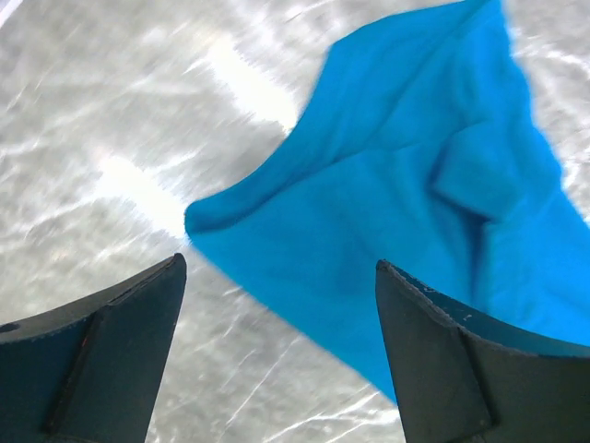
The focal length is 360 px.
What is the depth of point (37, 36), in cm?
21.6
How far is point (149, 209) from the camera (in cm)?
24.6
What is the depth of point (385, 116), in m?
0.244
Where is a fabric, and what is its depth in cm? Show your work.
Location: (417, 163)
Edges: (235, 280), (553, 155)
Span in pixels = sqrt((553 - 235)^2 + (280 - 155)^2) = 342 px
Actual span: about 24.7 cm
Depth = focal length * actual span / span in pixels = 360 * 24.7 / 342 = 26.0 cm
